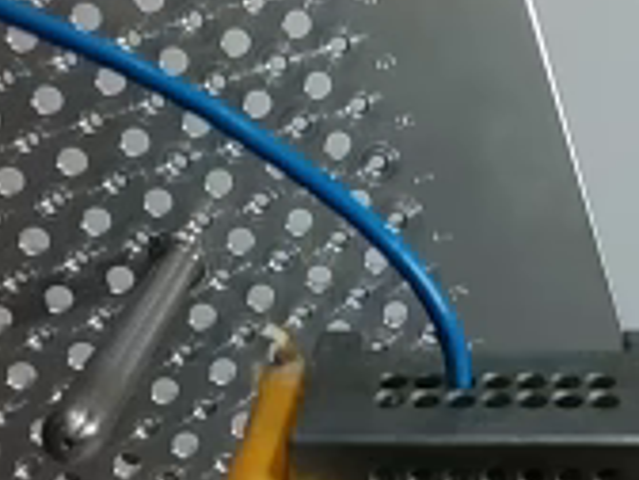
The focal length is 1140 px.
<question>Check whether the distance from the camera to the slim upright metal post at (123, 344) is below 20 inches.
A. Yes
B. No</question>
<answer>A. Yes</answer>
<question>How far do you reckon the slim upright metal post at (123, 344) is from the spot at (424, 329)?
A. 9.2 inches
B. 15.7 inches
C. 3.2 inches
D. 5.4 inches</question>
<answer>D. 5.4 inches</answer>
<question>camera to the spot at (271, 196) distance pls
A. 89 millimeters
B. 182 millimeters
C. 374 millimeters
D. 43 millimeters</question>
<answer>C. 374 millimeters</answer>
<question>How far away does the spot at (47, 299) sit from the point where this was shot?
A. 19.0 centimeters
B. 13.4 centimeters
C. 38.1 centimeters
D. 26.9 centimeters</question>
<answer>C. 38.1 centimeters</answer>
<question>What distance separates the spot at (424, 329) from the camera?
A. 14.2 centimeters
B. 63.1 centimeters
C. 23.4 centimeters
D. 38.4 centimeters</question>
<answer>D. 38.4 centimeters</answer>
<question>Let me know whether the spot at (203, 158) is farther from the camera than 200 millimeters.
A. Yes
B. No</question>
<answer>A. Yes</answer>
